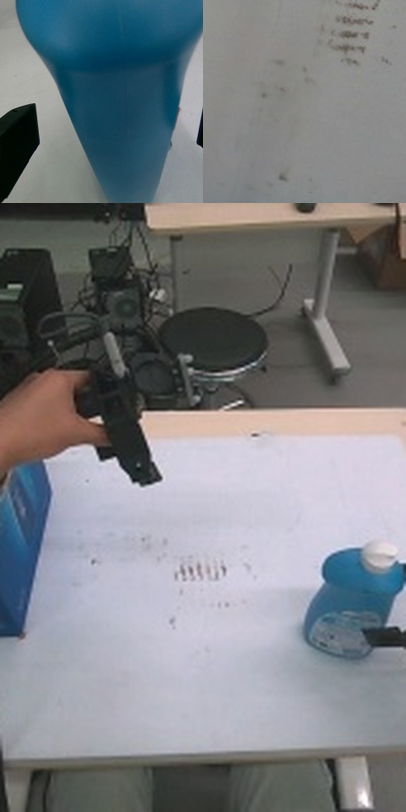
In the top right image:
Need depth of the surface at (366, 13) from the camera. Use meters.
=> 0.301 m
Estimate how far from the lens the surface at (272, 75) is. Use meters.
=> 0.311 m
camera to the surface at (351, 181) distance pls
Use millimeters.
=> 316 mm
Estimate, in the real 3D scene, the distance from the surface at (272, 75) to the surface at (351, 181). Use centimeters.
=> 11.3 cm
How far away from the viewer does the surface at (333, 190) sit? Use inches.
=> 12.5 in
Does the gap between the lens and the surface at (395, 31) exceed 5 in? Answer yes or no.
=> yes
